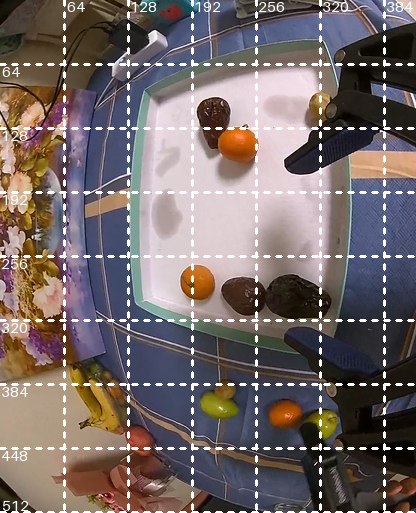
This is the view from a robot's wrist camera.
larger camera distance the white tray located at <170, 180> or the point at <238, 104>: The white tray located at <170, 180>
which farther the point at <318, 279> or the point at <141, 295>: The point at <141, 295>
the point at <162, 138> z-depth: 0.239 meters
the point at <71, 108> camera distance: 0.302 meters
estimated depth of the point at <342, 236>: 0.152 meters
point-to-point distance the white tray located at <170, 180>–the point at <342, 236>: 0.192 meters
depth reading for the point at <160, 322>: 0.281 meters
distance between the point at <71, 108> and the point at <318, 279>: 0.522 meters
